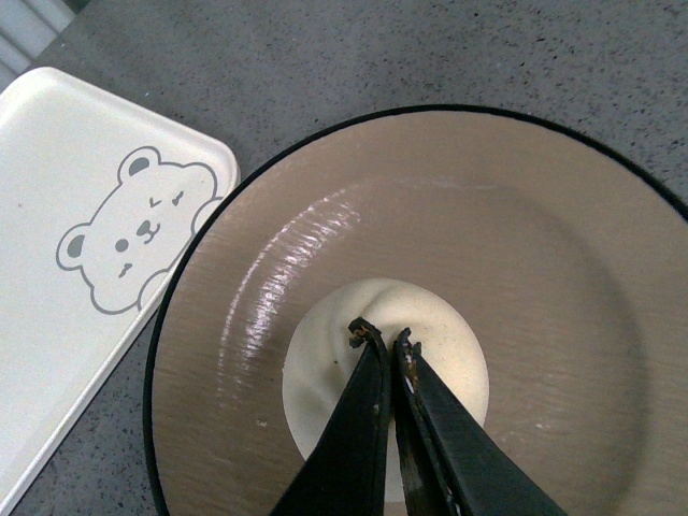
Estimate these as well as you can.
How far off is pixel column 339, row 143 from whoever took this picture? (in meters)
about 0.204 meters
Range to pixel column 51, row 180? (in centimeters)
about 31.8 centimeters
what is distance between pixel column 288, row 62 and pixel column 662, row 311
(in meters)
about 0.264 meters
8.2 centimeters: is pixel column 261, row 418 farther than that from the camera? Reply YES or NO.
YES
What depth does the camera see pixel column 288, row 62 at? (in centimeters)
about 29.8 centimeters
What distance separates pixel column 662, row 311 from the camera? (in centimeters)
about 14.5 centimeters
